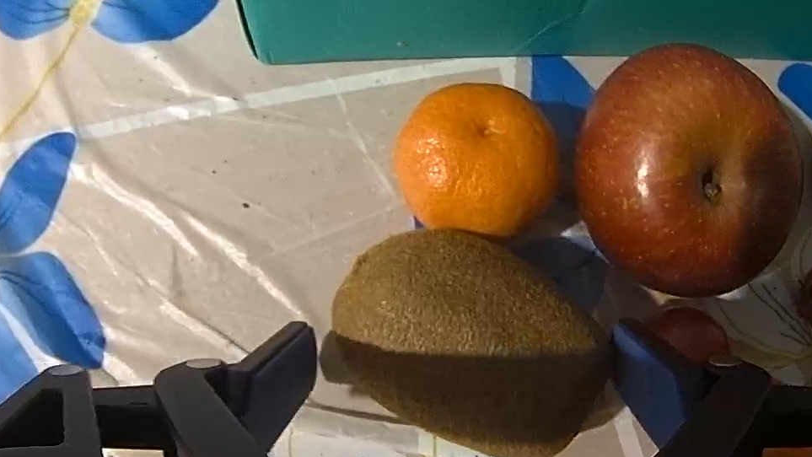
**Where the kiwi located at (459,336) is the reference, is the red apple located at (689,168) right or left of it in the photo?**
Right.

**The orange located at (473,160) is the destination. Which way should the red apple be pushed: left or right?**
Left.

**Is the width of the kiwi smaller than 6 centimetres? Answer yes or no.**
Yes.

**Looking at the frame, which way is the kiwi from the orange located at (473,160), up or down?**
Down.

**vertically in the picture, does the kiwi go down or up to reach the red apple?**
Up.

